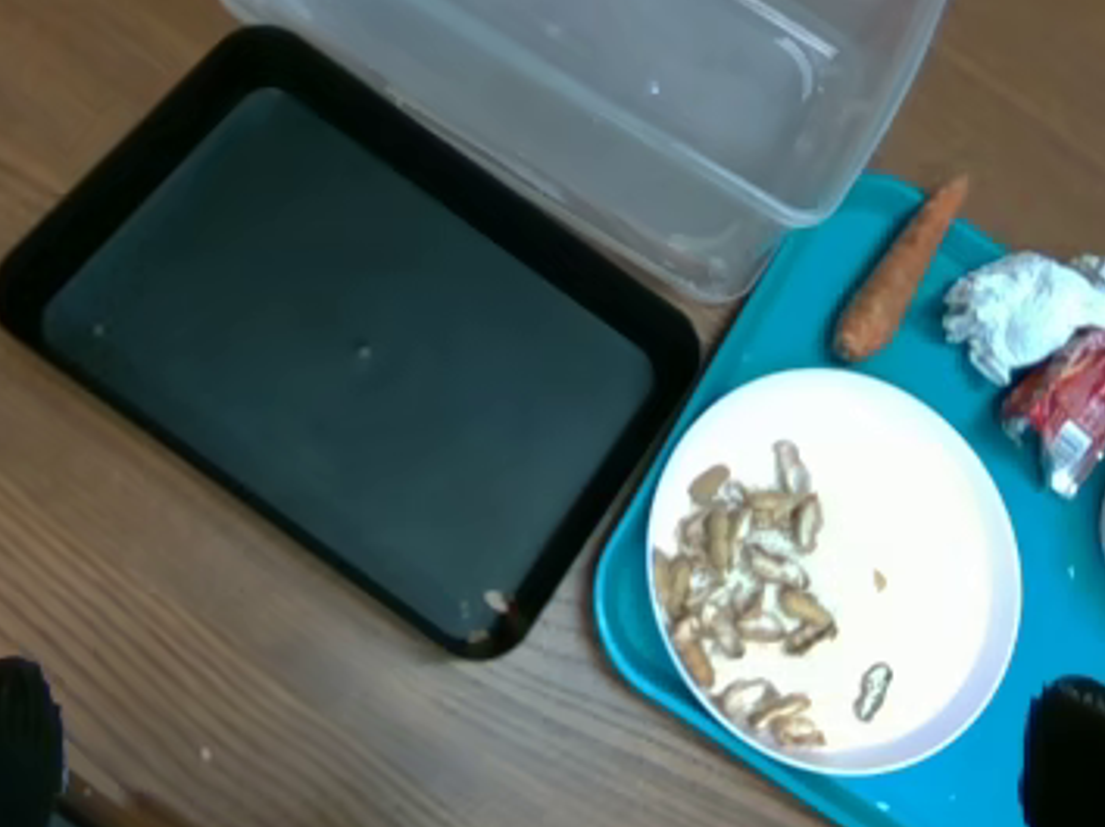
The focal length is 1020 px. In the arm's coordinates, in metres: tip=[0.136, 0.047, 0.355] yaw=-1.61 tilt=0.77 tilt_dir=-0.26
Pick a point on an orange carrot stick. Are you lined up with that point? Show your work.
Orange carrot stick: at (878, 304)
Going straight down, the gripper lands at: (358, 674)
Offset right in the image ≈ 0.244 m
Offset up in the image ≈ 0.180 m
Image right, in the arm's axes = (cos(yaw), sin(yaw)) = (cos(-1.61), sin(-1.61)) = (-0.039, -0.999)
Image up, in the arm's axes = (-sin(yaw), cos(yaw)) = (0.999, -0.039)
Move = offset right × image right + offset up × image up = 0.244 × (-0.039, -0.999) + 0.180 × (0.999, -0.039) = (0.170, -0.251) m
New position = tip + move = (0.136, 0.047) + (0.170, -0.251) = (0.306, -0.204) m
Length of the move = √(0.170² + (-0.251)²) = 0.303 m
Lined up (within 0.02 m)? 0.303 ≥ 0.02, so no
